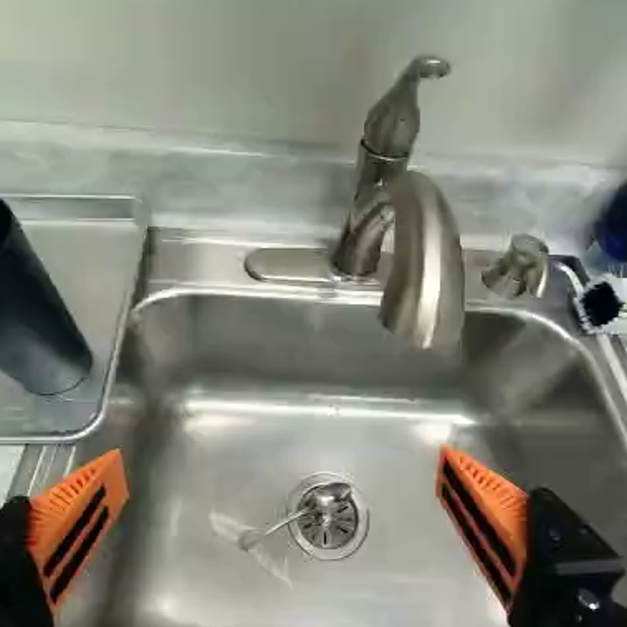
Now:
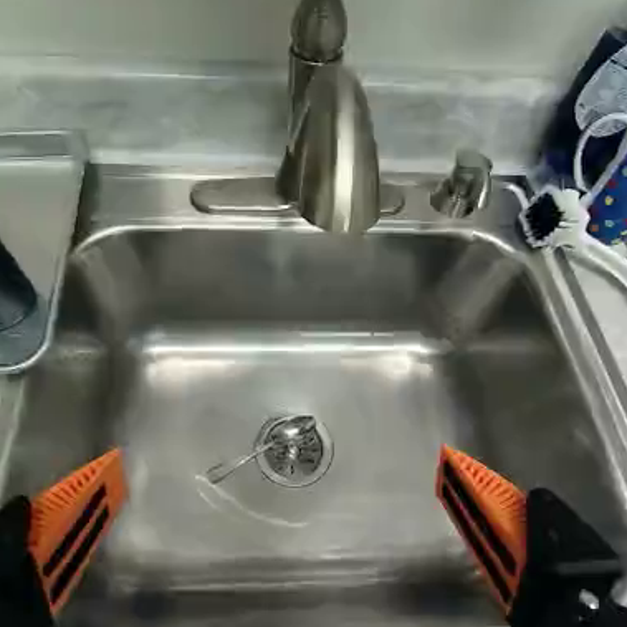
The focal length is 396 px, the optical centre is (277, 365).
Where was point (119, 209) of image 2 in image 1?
[176, 272]
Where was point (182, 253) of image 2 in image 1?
[231, 316]
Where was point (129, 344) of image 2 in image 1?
[169, 399]
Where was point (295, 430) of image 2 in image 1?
[330, 498]
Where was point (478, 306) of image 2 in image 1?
[527, 385]
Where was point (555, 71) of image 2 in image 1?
[612, 161]
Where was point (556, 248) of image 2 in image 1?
[613, 336]
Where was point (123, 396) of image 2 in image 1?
[158, 452]
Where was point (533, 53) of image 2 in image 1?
[592, 144]
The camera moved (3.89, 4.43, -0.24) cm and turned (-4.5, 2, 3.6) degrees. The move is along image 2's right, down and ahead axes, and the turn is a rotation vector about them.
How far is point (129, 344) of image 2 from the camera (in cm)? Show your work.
Match in image 1: (169, 399)
Lens distortion: small
Corrected for the turn = (169, 399) rotated by (4.5, -2, -3.6) degrees = (156, 375)
Disparity in y = 375 − 344 = 31 px
Pixels from centre = 375 − 365 = 10 px
Depth = (focal length × move down − pixels from centre × move ahead) / disparity = (396 × 4.43 − 10 × (-0.24)) / 31 = (1754.28 − (-2.4)) / 31 = 1756.68 / 31 = 56.7 cm
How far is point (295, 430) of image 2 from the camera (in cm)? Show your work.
Match in image 1: (330, 498)
Lens distortion: small
Corrected for the turn = (330, 498) rotated by (4.5, -2, -3.6) degrees = (322, 461)
Disparity in y = 461 − 430 = 31 px
Pixels from centre = 461 − 365 = 96 px
Depth = (focal length × move down − pixels from centre × move ahead) / disparity = (396 × 4.43 − 96 × (-0.24)) / 31 = (1754.28 − (-23.04)) / 31 = 1777.32 / 31 = 57.3 cm
